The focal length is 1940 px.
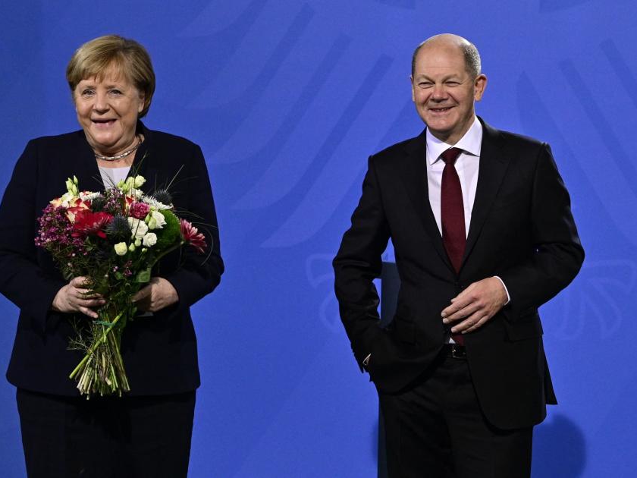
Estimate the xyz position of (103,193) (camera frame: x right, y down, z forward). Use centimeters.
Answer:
(-57, -12, 517)

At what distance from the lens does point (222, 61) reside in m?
8.25

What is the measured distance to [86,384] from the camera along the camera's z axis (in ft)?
16.4

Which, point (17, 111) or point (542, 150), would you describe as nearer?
point (542, 150)

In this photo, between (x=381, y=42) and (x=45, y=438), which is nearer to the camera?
(x=45, y=438)

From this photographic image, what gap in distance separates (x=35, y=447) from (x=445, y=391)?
1132 millimetres

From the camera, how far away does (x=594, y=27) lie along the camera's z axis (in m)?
7.53

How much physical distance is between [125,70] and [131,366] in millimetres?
810

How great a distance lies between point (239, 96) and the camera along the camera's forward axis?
8.23 metres

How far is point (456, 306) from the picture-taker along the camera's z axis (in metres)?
5.24

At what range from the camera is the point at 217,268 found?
5549 millimetres

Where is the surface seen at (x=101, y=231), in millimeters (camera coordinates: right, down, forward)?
(-527, -19, 4726)

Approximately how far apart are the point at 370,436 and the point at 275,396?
1.47 feet

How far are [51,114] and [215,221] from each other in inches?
127

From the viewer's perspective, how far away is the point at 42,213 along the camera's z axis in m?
5.31

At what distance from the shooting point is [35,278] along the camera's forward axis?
5.15m

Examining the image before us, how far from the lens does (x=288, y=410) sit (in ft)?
27.5

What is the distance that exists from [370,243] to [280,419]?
2784 millimetres

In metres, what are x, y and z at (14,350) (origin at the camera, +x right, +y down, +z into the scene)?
(-0.84, 0.31, 5.36)

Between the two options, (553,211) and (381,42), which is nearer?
(553,211)

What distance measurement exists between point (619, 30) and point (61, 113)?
2571mm
